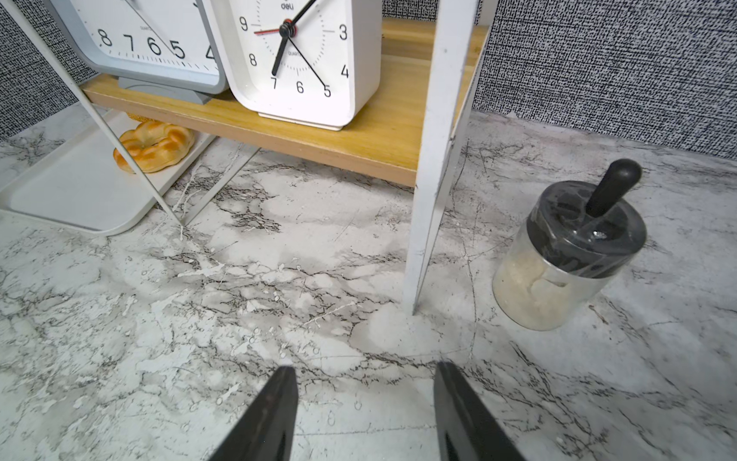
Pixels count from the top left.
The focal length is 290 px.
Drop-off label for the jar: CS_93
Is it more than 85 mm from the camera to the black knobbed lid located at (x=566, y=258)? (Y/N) Y
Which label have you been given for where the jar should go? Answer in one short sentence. The jar should go to CS_93.
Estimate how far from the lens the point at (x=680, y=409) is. 225 mm
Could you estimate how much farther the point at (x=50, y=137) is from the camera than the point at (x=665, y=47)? 119 mm
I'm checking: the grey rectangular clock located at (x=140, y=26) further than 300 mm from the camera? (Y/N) N
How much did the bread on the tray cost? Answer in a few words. Can't tell from the photo.
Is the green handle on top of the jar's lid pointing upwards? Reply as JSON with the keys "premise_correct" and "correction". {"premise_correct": false, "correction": "The handle on the jar's lid is black, not green; it does stick upwards."}
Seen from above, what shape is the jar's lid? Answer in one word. Round
